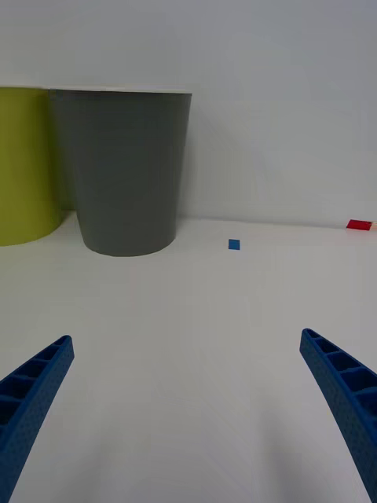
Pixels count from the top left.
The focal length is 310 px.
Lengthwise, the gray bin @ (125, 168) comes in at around 0.222 m.
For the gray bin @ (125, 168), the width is 0.158 m.
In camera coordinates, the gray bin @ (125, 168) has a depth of 0.397 m.
